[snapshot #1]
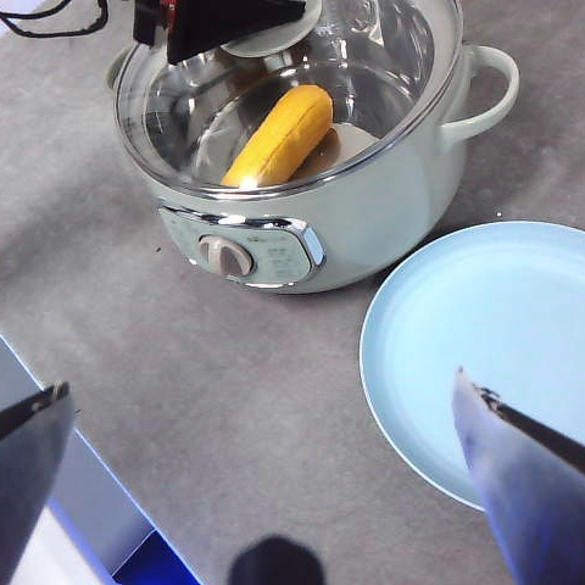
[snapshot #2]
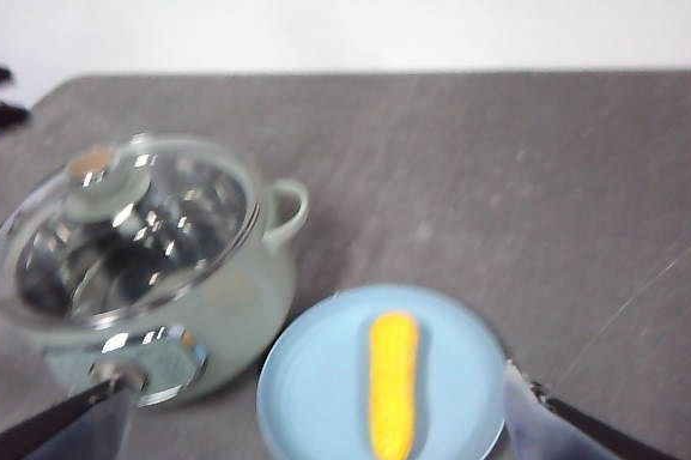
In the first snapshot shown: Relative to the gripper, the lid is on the right.
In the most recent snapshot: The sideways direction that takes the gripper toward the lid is left.
